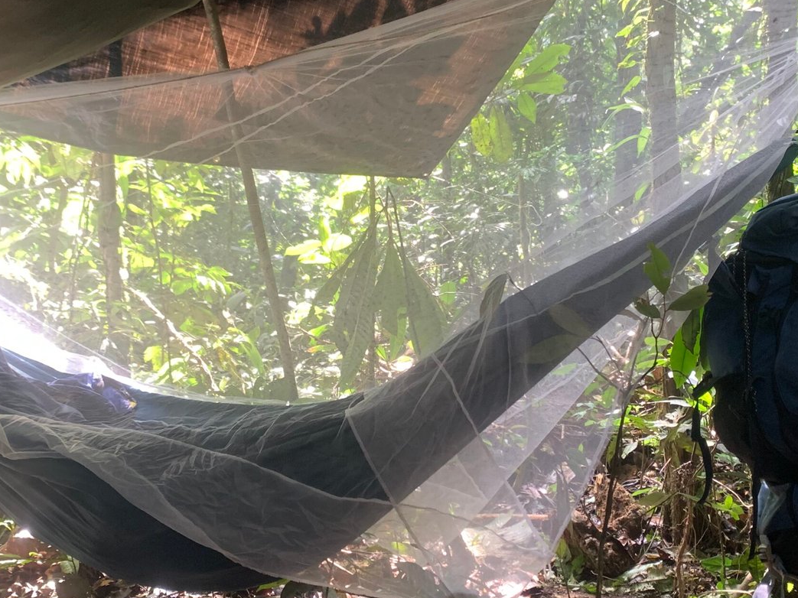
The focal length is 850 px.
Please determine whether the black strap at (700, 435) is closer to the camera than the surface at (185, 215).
Yes.
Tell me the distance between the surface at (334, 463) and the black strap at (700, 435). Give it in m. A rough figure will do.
Roughly 0.7 meters.
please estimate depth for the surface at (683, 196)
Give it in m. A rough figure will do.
Roughly 1.5 meters.
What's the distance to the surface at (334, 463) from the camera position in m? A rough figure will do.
Roughly 1.5 meters.
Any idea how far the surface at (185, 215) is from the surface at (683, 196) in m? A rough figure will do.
Roughly 1.0 meters.
